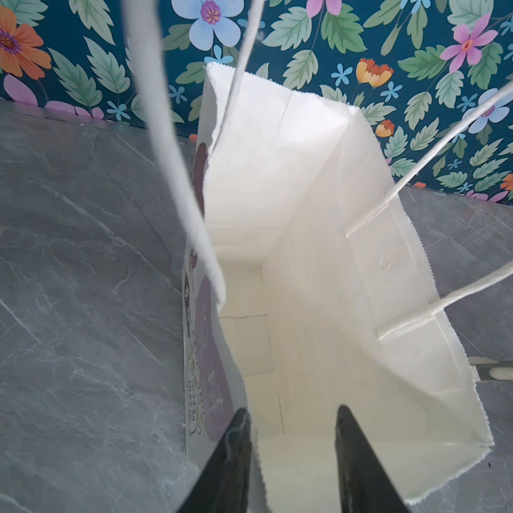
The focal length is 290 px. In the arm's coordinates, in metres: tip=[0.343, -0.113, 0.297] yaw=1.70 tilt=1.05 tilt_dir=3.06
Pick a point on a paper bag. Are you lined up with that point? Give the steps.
Paper bag: at (361, 271)
Where the gripper would land, going straight down: (206, 442)
Offset right in the image ≈ 0.079 m
Offset up in the image ≈ 0.101 m
Image right, in the arm's axes = (cos(yaw), sin(yaw)) = (cos(1.70), sin(1.70)) = (-0.129, 0.992)
Image up, in the arm's axes = (-sin(yaw), cos(yaw)) = (-0.992, -0.129)
Move = offset right × image right + offset up × image up = 0.079 × (-0.129, 0.992) + 0.101 × (-0.992, -0.129) = (-0.110, 0.065) m
Goal = tip + move = (0.343, -0.113) + (-0.110, 0.065) = (0.233, -0.048) m
Distance to move = √((-0.110)² + 0.065²) = 0.128 m
Lined up (within 0.02 m)? 0.128 ≥ 0.02, so no
